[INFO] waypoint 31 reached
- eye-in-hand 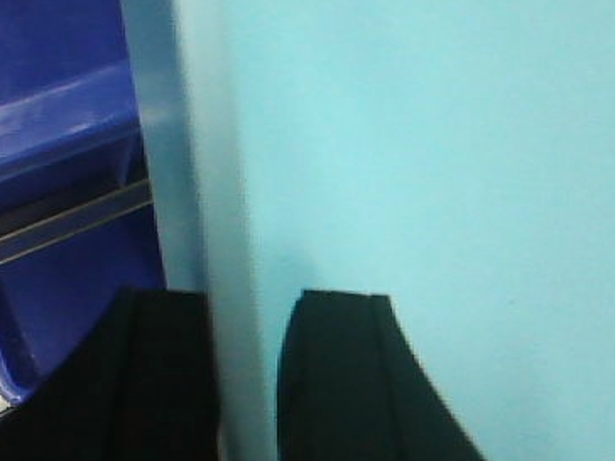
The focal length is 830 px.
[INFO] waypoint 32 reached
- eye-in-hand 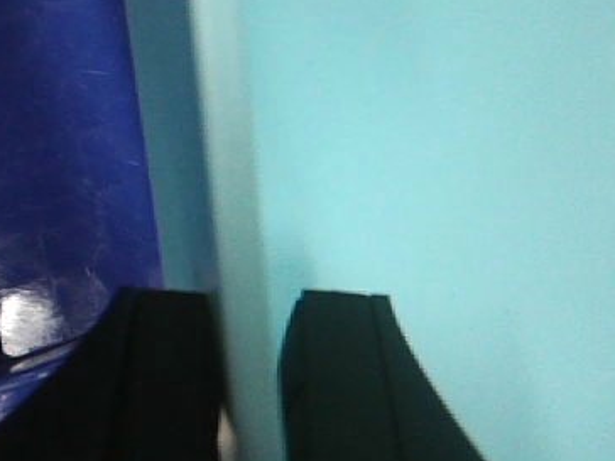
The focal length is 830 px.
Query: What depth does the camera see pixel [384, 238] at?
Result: 170 mm
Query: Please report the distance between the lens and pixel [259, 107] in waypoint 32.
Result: 163 mm
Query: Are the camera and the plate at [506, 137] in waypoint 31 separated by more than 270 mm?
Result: No
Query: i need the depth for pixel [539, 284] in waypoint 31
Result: 189 mm
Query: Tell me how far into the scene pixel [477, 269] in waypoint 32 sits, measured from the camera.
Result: 177 mm
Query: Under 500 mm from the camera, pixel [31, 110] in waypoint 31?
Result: Yes
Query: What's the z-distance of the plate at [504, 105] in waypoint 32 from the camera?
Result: 178 mm
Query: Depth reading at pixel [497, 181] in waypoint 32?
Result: 179 mm
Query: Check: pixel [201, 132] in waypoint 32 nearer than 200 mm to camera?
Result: Yes
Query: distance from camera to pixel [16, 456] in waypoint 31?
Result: 73 mm
